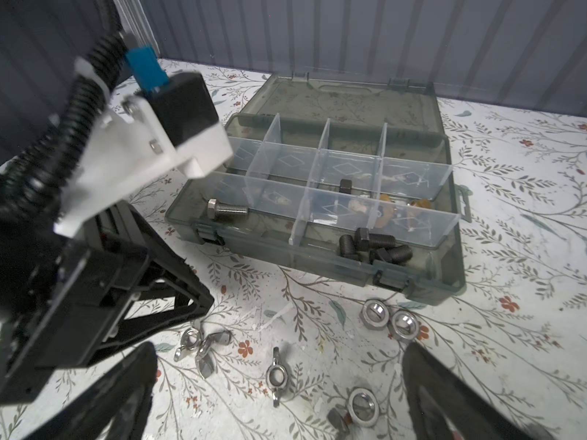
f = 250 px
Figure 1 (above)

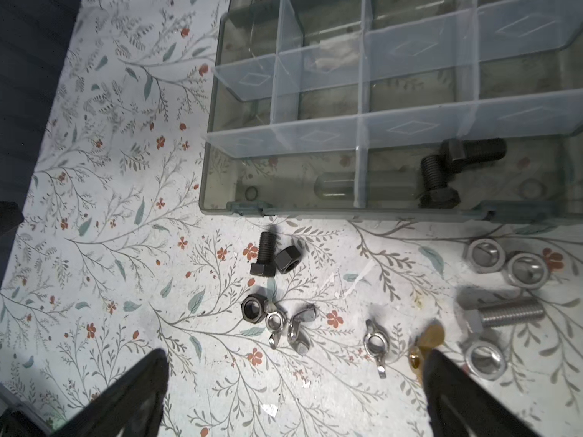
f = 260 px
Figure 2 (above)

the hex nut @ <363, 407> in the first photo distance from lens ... 20.0 centimetres.
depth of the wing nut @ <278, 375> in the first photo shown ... 22.0 centimetres.
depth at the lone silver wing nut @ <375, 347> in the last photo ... 21.4 centimetres.
